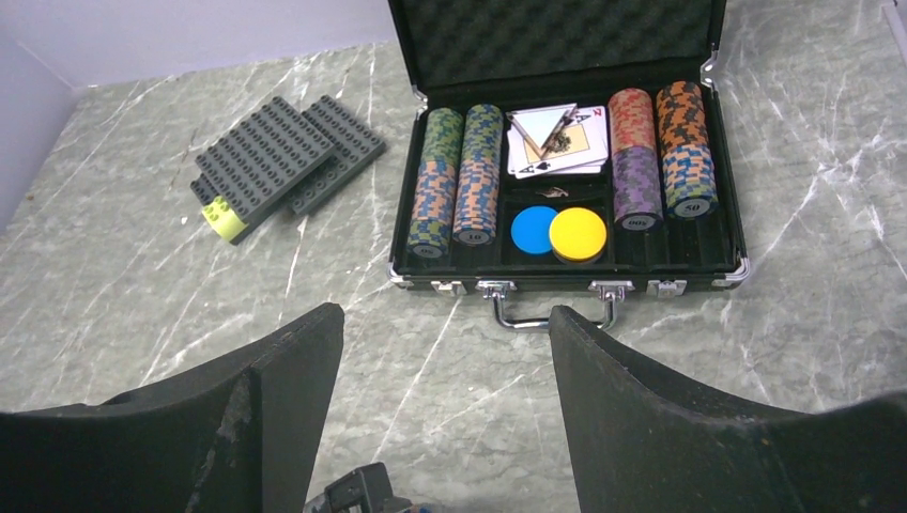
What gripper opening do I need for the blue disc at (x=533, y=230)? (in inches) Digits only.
1.4

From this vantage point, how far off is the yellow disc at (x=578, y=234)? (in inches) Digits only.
16.3

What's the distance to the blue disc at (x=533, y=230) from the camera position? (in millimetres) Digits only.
437

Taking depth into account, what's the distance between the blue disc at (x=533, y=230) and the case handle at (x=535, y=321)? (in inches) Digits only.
3.4

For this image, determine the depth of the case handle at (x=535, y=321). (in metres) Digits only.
0.403

